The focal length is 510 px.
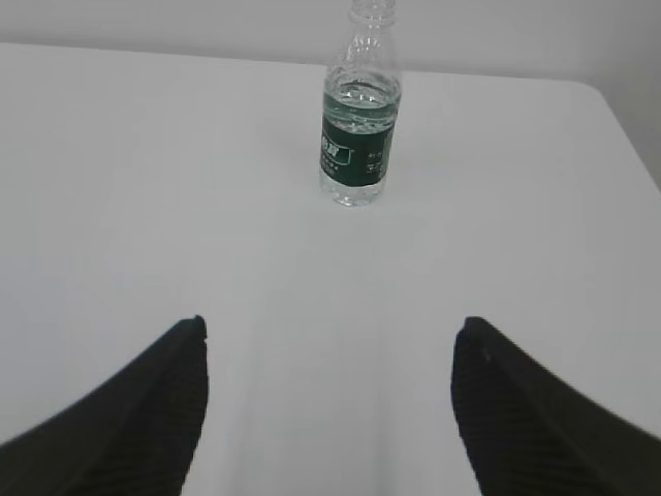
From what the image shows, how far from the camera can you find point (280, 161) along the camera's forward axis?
479 millimetres

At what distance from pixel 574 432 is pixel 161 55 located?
61.1cm

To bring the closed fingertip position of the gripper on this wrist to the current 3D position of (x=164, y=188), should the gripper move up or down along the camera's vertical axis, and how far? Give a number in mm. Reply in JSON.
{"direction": "up", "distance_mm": 62}

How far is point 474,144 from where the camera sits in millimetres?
516

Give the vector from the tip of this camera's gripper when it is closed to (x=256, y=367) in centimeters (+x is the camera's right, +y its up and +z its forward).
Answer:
(-4.9, -6.4, 21.1)

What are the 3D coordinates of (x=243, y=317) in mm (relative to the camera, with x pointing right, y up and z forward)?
(-63, -62, 358)

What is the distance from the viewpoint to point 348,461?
0.968 feet

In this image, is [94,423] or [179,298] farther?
[179,298]

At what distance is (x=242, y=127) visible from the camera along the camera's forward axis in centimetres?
50.9

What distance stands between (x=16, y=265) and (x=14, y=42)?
37.3cm

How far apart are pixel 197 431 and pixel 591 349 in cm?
32.5

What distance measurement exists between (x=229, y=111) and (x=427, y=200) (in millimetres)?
226

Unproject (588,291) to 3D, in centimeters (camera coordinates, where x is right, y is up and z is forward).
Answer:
(19.6, -4.7, 39.1)

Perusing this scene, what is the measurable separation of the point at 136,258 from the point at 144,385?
324 millimetres

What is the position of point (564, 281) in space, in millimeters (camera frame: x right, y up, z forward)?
(180, -40, 397)

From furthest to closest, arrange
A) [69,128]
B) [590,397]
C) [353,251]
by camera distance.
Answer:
[69,128] > [353,251] > [590,397]

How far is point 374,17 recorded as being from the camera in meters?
0.339

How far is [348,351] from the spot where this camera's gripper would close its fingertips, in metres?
0.230

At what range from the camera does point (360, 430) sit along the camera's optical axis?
308 millimetres

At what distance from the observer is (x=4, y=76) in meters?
0.540

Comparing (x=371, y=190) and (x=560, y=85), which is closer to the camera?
(x=371, y=190)

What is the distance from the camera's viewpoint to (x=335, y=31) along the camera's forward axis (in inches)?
23.28

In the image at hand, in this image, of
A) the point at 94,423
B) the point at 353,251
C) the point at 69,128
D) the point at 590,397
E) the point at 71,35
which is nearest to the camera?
the point at 94,423

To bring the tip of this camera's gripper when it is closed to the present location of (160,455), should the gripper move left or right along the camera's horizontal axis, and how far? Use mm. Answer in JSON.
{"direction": "left", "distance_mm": 29}

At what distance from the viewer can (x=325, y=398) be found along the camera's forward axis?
320mm

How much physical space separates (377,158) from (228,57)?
307 millimetres
